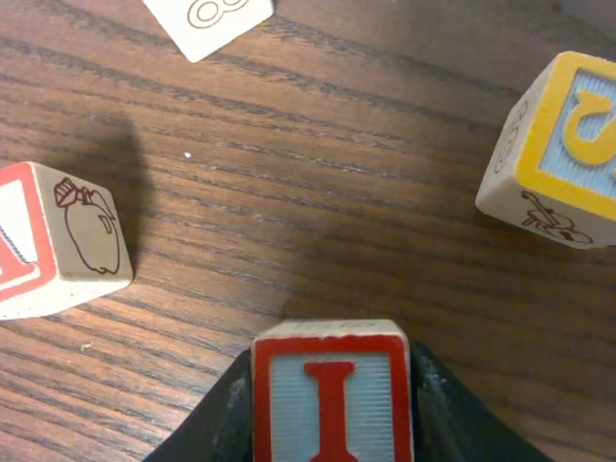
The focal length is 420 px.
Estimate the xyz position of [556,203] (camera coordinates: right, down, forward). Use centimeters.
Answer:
(4.8, -0.5, 7.9)

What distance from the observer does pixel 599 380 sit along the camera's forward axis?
9.8 centimetres

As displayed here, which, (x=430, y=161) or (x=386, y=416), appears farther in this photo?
(x=430, y=161)

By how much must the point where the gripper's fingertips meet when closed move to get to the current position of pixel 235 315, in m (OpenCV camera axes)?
(-0.022, -0.012, 0.018)

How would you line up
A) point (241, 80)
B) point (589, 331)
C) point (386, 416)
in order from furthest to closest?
point (241, 80), point (589, 331), point (386, 416)

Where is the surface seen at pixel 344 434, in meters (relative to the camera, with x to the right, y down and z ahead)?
(0.007, 0.036, 0.074)

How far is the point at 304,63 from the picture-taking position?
0.120m

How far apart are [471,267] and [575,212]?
0.032 meters

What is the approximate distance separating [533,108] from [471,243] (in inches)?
1.46

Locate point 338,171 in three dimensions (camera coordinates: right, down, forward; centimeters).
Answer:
(0.8, -1.6, 11.4)

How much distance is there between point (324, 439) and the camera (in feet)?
0.244

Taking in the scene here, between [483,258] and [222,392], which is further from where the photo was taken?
[483,258]

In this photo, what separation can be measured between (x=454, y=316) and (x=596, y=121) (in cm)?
5.4

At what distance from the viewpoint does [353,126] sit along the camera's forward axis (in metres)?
0.115

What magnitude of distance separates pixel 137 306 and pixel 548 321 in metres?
0.108

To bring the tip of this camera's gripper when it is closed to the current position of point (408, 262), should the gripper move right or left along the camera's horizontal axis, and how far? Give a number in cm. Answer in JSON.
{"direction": "right", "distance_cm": 2.4}

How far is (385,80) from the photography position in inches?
4.56

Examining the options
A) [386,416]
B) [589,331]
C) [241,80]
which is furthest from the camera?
[241,80]

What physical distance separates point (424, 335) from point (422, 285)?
0.013m

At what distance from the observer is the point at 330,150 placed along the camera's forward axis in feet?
0.378

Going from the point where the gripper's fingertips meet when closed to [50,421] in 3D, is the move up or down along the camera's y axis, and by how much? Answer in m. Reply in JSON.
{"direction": "down", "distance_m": 0.018}

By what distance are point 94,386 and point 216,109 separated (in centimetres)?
8.4

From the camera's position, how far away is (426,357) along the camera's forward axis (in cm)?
8.2

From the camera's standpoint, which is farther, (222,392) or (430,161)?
(430,161)

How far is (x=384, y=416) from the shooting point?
0.244ft

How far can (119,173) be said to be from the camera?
12.3 centimetres

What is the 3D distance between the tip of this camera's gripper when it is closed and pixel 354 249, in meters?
0.035
